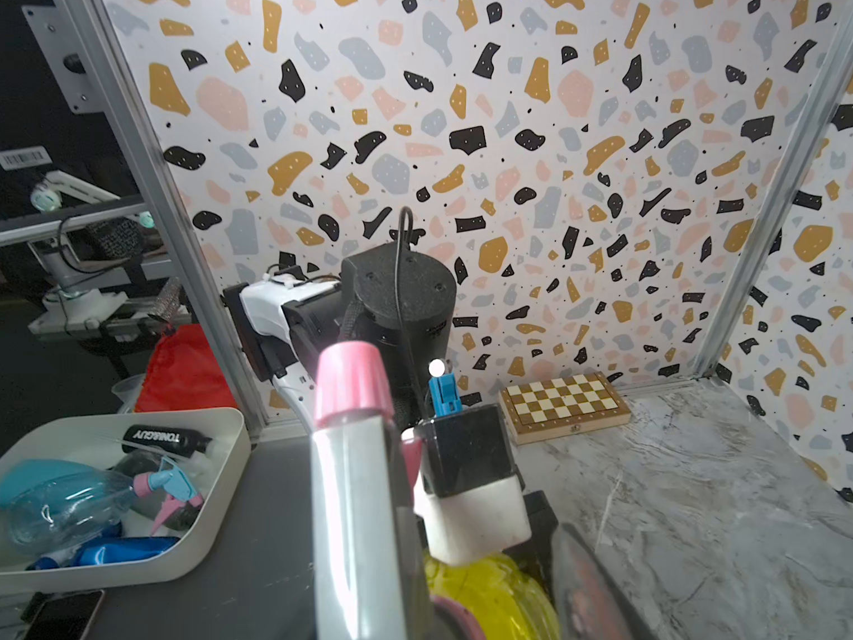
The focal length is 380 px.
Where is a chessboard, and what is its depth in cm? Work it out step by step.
Pixel: (576, 404)
Edges: (560, 377), (571, 433)
Size in pixels = sqrt((571 - 560)**2 + (433 - 377)**2) = 57 px
Physical size ~ 12.3 cm
Depth = focal length * physical size / size in pixels = 380 * 12.3 / 57 = 82.0 cm
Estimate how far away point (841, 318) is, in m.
0.636
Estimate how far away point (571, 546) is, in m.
0.083
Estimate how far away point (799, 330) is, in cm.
70.2
